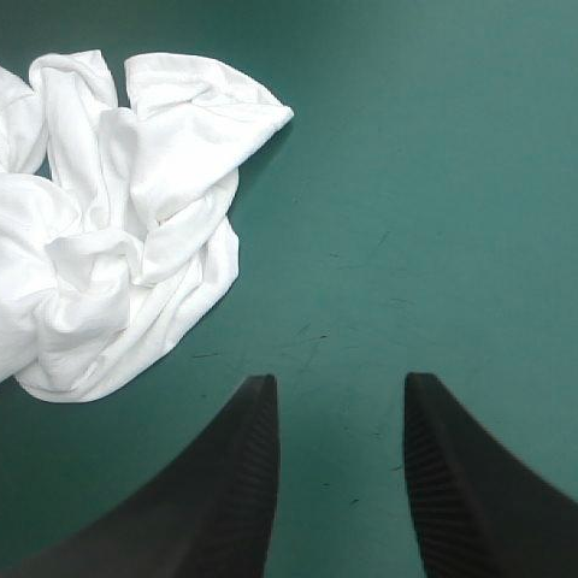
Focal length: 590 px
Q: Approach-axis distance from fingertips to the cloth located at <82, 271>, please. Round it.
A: 9 inches
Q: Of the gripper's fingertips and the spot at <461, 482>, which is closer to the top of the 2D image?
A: the gripper's fingertips
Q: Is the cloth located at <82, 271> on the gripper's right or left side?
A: left
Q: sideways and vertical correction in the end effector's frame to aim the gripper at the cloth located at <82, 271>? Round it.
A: left by 6 inches, down by 2 inches
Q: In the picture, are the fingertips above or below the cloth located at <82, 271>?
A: below
